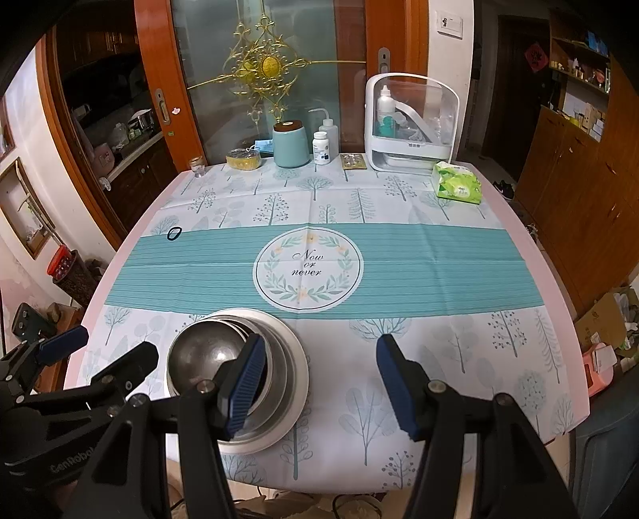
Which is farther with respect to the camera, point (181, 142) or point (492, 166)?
point (492, 166)

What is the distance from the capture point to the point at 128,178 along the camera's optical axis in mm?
1134

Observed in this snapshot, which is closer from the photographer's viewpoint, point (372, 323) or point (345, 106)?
point (372, 323)

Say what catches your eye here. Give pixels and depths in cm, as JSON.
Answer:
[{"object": "dishes", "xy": [279, 371], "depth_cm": 27.8}, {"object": "steel bowl", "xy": [199, 355], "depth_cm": 25.5}]

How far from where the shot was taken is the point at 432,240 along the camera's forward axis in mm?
465

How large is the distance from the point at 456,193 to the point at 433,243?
203 mm

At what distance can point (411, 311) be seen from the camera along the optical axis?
1.210 ft

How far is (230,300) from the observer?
0.404m

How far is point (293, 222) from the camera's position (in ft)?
1.714

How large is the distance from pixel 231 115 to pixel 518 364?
1021 millimetres

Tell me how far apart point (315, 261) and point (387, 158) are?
39.8cm

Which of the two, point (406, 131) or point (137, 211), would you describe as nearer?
point (406, 131)

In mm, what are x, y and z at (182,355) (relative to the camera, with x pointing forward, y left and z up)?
(250, 167, -98)

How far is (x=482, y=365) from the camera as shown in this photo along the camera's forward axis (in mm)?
296

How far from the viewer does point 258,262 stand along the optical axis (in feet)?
1.493

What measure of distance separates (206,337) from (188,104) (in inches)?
31.47

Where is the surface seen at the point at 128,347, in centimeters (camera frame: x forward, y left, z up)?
(34.4, 36.7, -13.8)

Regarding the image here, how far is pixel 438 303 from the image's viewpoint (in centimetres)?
37.4
